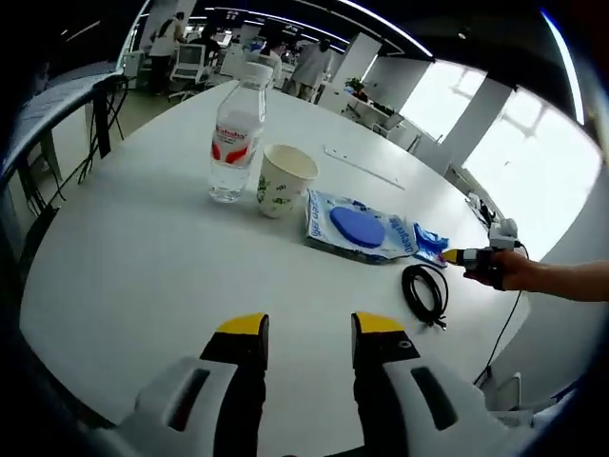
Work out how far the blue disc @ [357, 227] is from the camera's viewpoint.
0.316 m
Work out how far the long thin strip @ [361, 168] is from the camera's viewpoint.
0.532 m
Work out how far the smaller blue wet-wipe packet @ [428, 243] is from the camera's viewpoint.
0.383 m
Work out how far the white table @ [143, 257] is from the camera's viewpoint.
0.156 m
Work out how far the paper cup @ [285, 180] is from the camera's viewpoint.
0.219 m
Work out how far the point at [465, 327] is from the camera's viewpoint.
0.286 m
